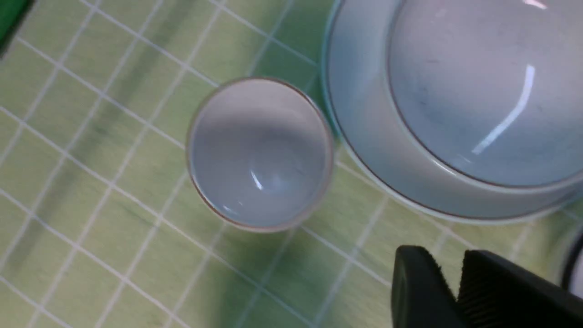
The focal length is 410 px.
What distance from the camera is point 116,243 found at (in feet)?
0.883

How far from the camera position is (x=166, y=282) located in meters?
0.263

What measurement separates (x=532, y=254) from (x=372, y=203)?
0.095 m

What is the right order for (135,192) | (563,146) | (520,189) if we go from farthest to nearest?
(135,192) → (563,146) → (520,189)

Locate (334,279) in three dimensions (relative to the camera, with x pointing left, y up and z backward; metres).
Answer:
(-0.026, -0.067, -0.251)

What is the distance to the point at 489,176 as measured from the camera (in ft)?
0.779

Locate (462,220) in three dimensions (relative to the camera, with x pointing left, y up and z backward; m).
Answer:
(-0.094, -0.028, -0.228)

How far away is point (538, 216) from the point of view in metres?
0.229

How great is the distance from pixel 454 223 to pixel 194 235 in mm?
161

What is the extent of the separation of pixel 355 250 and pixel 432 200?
55 mm

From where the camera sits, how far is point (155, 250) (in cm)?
26.6

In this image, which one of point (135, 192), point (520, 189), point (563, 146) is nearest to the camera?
point (520, 189)

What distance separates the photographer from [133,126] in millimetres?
275

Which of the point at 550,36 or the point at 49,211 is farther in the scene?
the point at 49,211

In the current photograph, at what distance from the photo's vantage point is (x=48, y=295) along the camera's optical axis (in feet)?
0.893

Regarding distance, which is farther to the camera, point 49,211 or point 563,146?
point 49,211

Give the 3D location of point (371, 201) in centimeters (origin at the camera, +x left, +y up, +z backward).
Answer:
(-4.8, -2.0, -25.3)

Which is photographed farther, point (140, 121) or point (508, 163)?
point (140, 121)

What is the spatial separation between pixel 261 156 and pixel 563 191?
0.174 m

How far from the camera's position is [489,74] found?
0.248 metres

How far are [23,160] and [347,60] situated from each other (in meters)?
0.227

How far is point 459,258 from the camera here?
9.62 inches

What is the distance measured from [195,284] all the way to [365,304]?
106 mm
